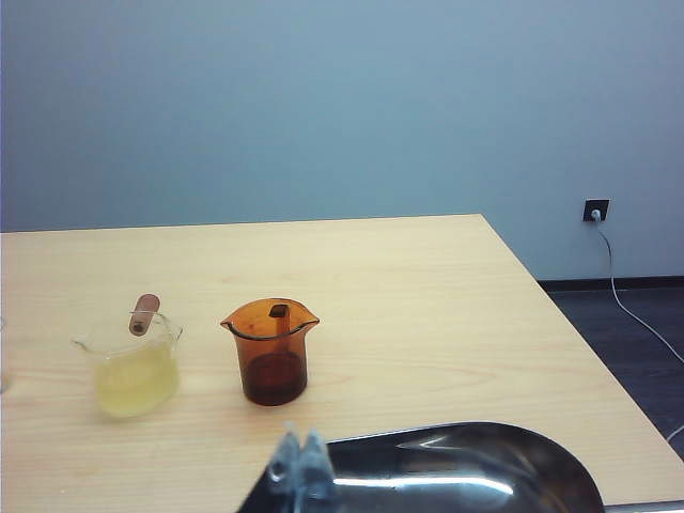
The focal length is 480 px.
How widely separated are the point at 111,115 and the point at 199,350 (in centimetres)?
152.1

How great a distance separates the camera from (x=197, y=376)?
398mm

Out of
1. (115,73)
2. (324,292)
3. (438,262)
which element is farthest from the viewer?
(115,73)

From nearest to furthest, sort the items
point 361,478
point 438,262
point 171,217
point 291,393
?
point 361,478
point 291,393
point 438,262
point 171,217

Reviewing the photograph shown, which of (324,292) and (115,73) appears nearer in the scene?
(324,292)

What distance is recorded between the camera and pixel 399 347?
42.8cm

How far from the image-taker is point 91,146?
1715mm

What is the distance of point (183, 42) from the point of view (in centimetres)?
158.6

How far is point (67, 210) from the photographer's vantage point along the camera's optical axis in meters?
1.801

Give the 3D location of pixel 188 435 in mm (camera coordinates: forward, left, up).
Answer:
(339, 111, -125)

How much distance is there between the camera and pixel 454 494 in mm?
264

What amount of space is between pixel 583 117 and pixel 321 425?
6.095 feet

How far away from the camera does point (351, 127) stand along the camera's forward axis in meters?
1.767

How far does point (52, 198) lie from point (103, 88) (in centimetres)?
45.9

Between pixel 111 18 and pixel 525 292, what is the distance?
159.4cm

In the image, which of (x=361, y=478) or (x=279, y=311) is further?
(x=279, y=311)

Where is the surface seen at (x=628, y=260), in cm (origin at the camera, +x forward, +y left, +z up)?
(211.4, -121.5, -2.3)

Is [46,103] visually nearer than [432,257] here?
No

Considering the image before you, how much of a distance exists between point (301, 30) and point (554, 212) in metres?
1.214

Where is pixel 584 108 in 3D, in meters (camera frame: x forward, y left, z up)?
(1.823, -0.880, 0.546)

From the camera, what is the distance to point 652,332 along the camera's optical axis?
6.053 ft

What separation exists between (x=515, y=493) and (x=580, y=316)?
1.908m

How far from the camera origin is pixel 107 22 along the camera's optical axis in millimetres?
1546
